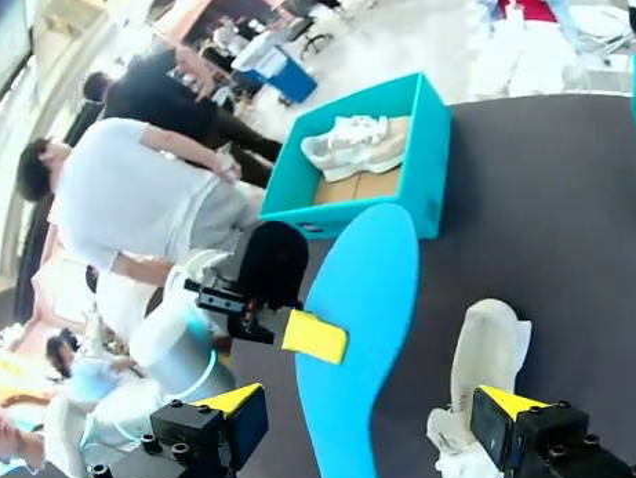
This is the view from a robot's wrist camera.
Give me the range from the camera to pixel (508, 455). roughly 5.7 centimeters
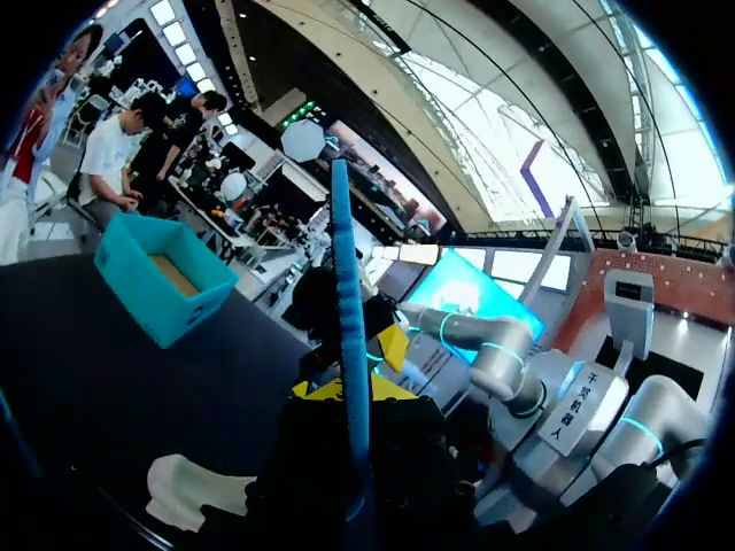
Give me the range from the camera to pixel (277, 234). roughly 543.4 centimeters
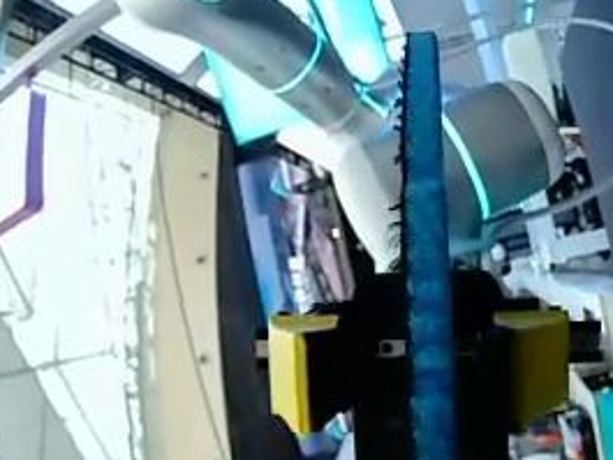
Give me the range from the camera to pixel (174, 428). roughly 544.2 centimeters
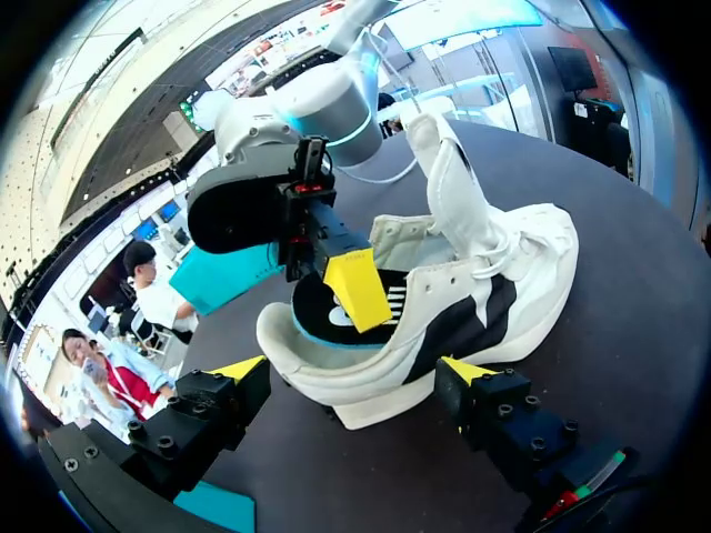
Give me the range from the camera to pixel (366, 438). roughly 16.5 centimeters
